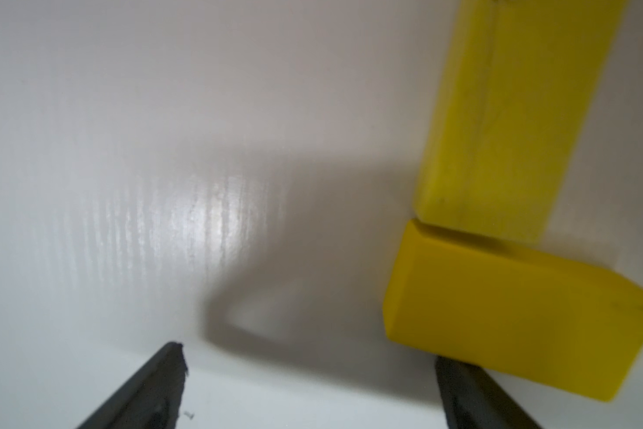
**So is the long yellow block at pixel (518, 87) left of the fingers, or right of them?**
Should be right.

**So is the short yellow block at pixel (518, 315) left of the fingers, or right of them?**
Should be right.

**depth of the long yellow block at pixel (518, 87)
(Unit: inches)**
About 2.7 in.

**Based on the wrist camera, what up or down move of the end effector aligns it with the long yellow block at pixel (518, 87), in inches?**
Moving 3.1 in up aligns it.

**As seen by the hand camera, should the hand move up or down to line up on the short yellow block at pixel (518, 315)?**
Go up to aim at the short yellow block at pixel (518, 315).

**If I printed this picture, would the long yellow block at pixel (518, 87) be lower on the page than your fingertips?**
No.

